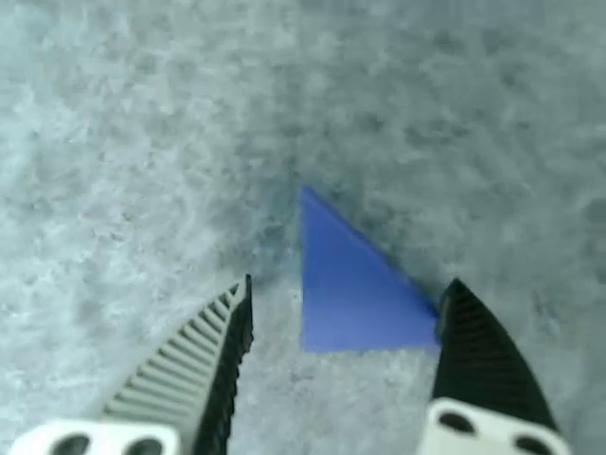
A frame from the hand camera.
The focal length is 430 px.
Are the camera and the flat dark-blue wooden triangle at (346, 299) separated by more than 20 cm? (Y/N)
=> N.
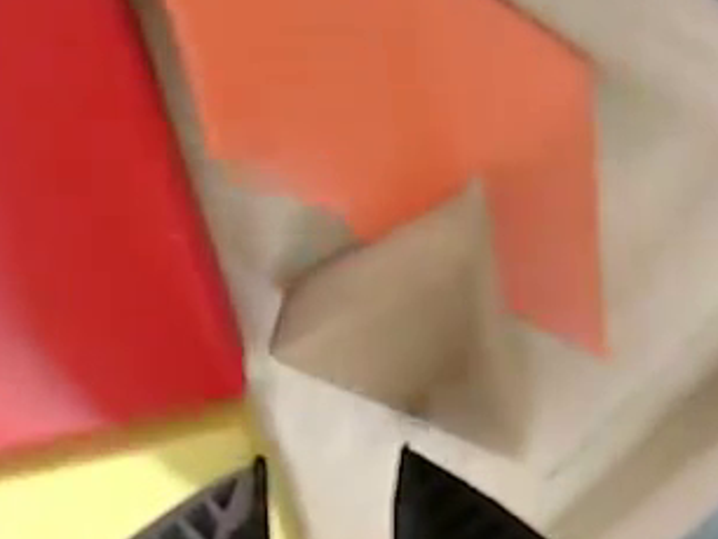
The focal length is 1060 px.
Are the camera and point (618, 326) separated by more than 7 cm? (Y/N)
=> Y.
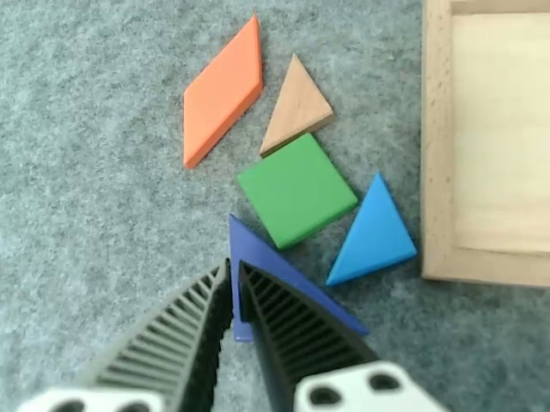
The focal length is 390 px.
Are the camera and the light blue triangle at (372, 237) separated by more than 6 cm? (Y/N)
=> Y.
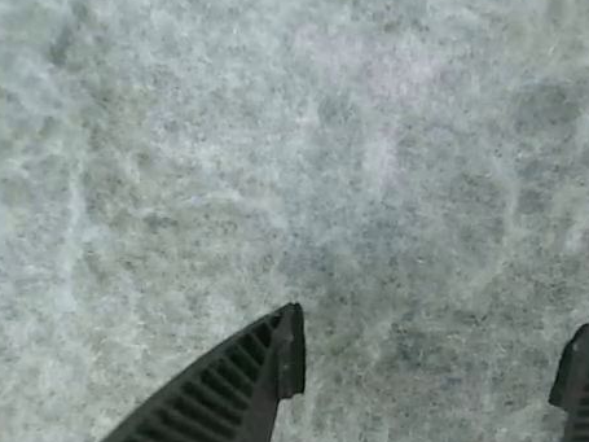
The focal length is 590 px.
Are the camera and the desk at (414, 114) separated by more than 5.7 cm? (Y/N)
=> Y.
